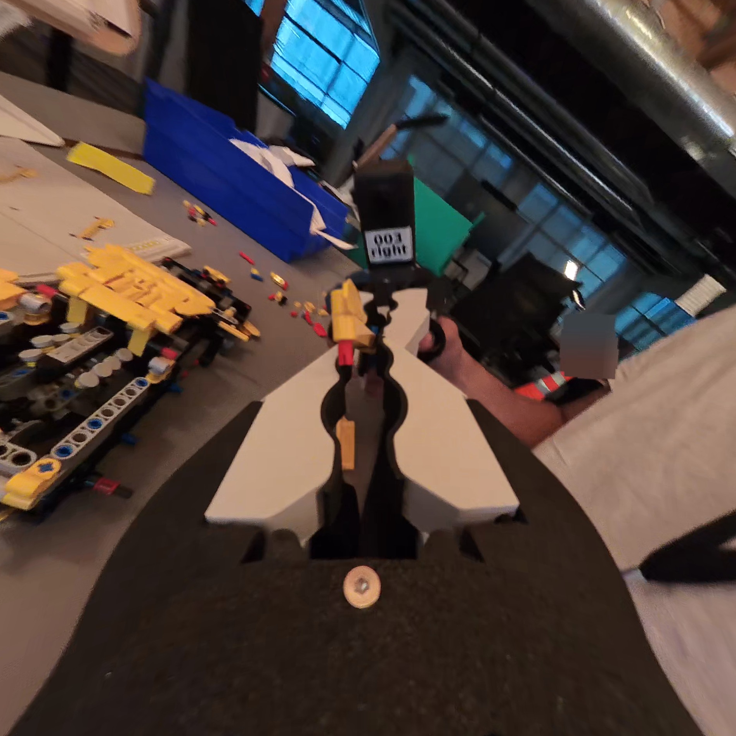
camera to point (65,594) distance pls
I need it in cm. 12.6 centimetres
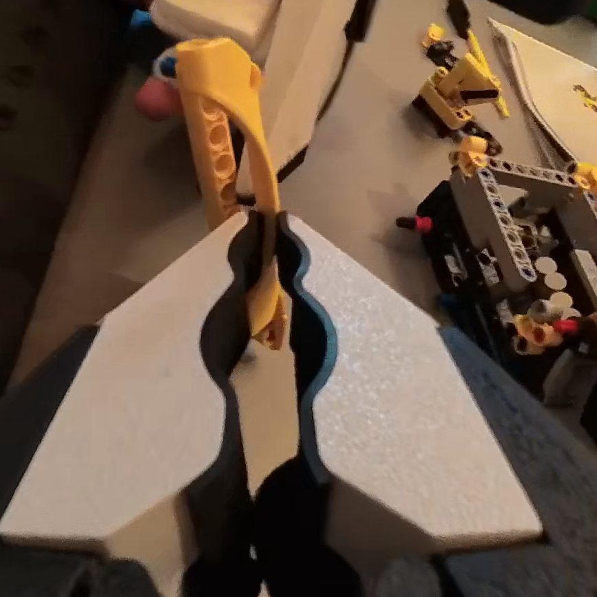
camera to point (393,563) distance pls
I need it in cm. 6.2 centimetres
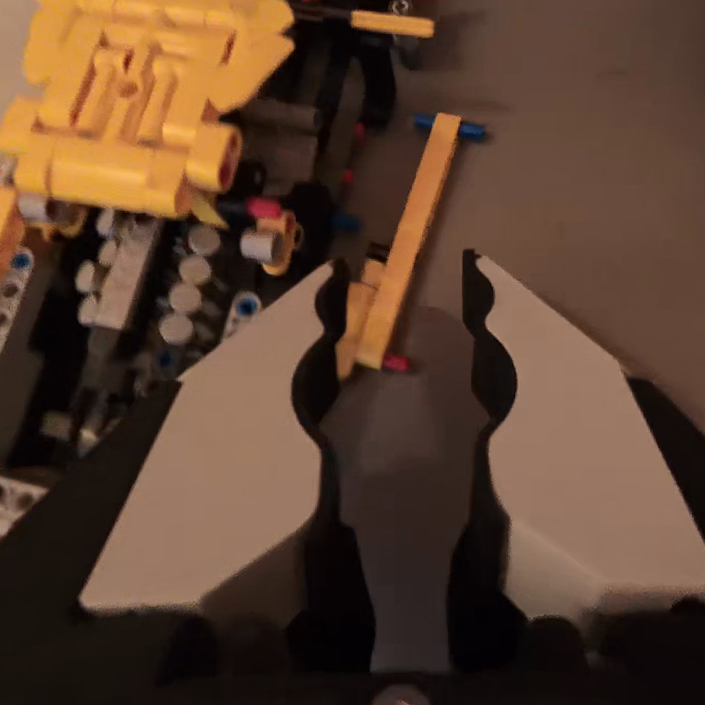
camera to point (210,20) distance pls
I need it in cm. 14.0 centimetres
